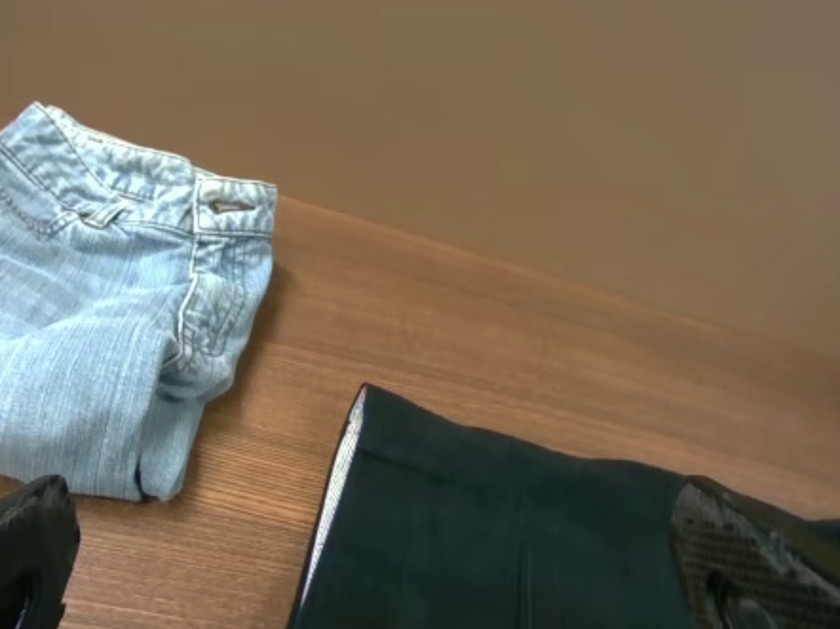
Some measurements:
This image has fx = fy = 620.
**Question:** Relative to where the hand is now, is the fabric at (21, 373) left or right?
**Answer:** left

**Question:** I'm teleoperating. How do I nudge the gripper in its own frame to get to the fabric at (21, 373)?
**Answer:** Left by 147mm, down by 70mm, forward by 140mm.

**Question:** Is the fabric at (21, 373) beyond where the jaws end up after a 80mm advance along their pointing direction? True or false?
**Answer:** True.

